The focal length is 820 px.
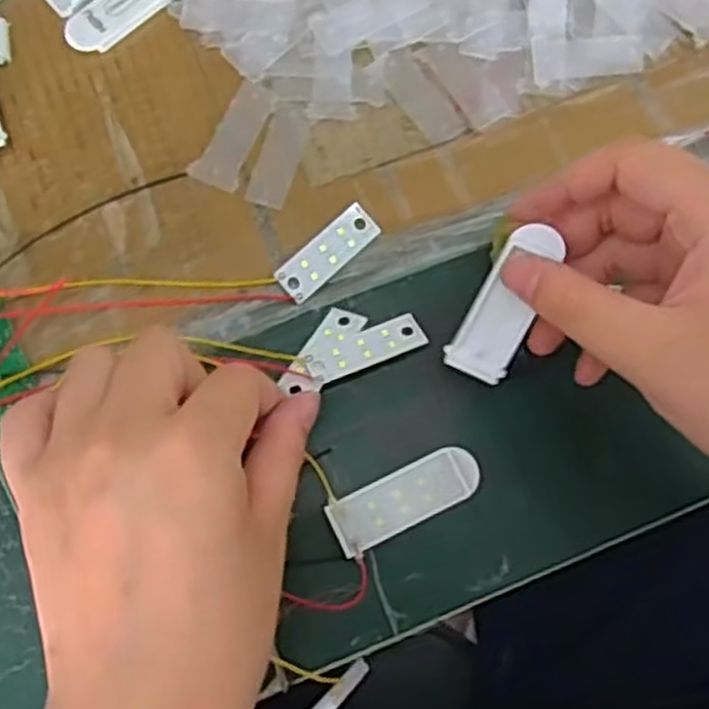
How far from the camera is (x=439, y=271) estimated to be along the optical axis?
0.33 meters

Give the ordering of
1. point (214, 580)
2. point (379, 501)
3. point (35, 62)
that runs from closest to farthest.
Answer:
point (214, 580) < point (379, 501) < point (35, 62)

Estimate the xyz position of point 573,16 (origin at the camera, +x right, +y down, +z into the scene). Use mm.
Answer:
(95, -147, 351)

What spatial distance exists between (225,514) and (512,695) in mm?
321

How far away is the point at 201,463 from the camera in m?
0.23

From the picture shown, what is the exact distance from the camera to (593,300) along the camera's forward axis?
0.836 ft

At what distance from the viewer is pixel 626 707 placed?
0.45 metres

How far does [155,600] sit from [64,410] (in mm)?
68

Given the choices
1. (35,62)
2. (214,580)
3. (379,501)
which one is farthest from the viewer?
(35,62)

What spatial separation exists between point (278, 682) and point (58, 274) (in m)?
0.18

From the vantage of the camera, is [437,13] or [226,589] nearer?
[226,589]

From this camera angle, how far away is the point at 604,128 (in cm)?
34.6

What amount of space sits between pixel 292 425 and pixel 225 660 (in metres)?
0.08

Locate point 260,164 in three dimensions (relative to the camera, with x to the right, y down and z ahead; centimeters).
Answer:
(-3.9, -7.9, 33.6)

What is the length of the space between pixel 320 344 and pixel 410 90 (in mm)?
121

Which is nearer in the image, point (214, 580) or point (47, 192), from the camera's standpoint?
point (214, 580)

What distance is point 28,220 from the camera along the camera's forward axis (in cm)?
32.4

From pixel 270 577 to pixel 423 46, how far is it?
233 millimetres

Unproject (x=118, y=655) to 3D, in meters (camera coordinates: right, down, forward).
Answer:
(-0.061, 0.078, 0.215)

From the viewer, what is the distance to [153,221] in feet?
1.08

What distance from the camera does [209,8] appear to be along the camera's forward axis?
13.39 inches

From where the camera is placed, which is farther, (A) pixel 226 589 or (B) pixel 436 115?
(B) pixel 436 115

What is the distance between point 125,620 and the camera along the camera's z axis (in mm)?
216
